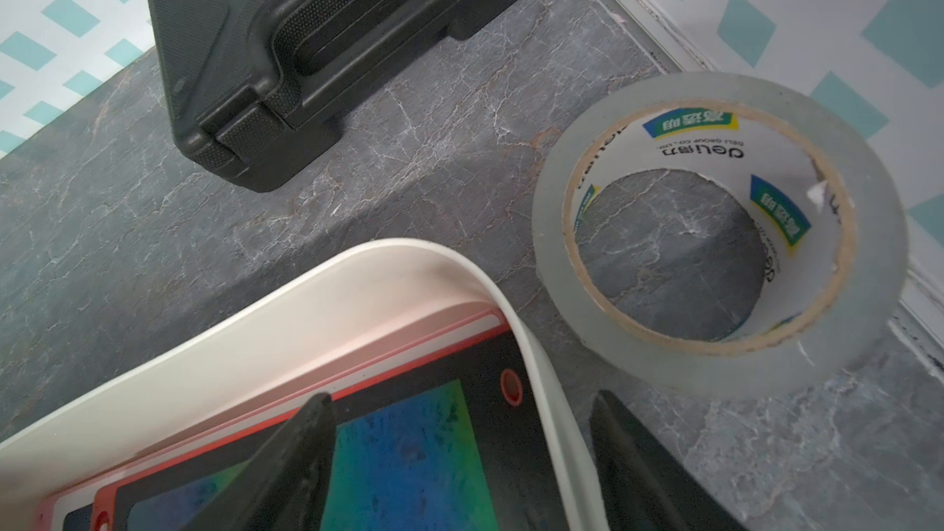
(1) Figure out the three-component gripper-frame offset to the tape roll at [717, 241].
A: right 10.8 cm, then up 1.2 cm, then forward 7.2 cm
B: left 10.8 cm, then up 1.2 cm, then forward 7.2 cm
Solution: A
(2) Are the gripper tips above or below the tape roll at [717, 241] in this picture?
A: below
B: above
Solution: A
